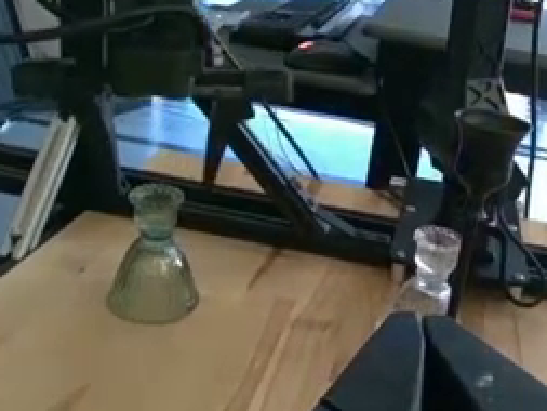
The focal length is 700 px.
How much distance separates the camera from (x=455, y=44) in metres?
0.56

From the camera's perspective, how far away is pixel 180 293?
54.6 centimetres

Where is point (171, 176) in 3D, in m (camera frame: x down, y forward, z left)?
(-0.030, 0.746, 0.102)

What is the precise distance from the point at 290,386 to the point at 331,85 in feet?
2.00

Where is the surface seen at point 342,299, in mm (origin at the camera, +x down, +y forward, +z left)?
(79, 587, -60)

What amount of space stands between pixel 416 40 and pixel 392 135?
141mm

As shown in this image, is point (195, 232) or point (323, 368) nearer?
point (323, 368)

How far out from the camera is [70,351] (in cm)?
49.6

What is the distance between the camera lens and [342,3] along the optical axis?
1.37 meters

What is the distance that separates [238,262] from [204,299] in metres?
0.07

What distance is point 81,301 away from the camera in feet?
1.81

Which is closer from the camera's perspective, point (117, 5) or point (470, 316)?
point (117, 5)

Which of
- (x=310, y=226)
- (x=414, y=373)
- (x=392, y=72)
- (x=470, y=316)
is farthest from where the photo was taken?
(x=392, y=72)

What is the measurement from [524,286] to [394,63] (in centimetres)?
46.2

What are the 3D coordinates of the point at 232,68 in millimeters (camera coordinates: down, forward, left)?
(-94, 488, 26)

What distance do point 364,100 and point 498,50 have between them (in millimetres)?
468

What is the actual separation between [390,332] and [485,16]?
0.49 metres

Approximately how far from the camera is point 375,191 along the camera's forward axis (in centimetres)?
80.4

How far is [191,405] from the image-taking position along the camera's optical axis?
45.5cm

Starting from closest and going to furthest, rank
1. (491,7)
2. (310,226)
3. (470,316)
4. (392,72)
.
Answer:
(491,7)
(470,316)
(310,226)
(392,72)

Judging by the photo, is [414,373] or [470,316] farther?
[470,316]

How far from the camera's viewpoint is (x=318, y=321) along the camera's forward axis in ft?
1.82

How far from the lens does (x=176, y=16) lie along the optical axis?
461 millimetres
